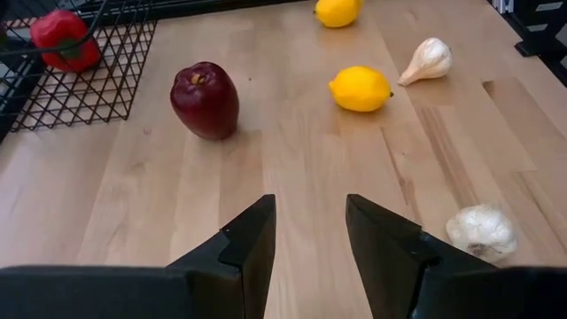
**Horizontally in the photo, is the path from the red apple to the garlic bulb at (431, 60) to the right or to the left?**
right

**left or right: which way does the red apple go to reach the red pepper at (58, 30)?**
left

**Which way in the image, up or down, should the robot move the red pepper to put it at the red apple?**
down

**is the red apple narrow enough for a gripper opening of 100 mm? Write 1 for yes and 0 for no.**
1

